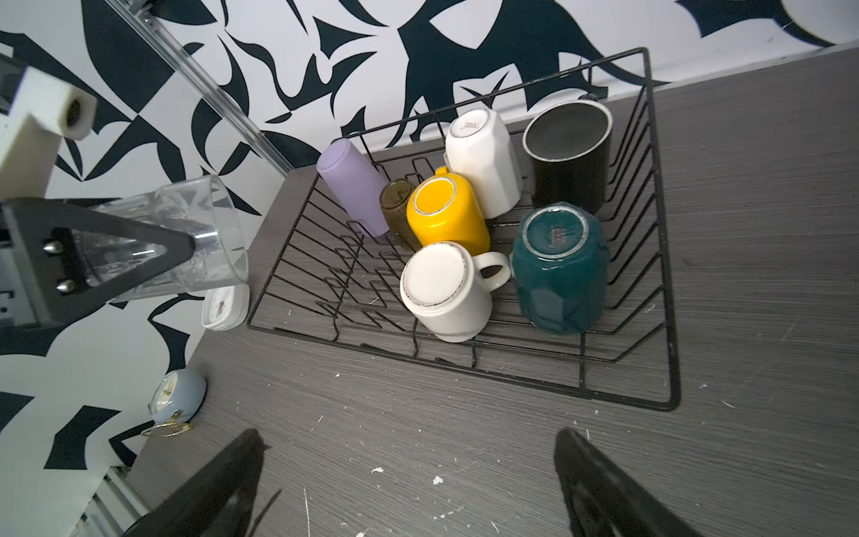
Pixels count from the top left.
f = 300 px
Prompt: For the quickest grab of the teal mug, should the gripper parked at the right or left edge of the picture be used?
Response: Right.

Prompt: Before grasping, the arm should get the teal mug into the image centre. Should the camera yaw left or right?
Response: Right.

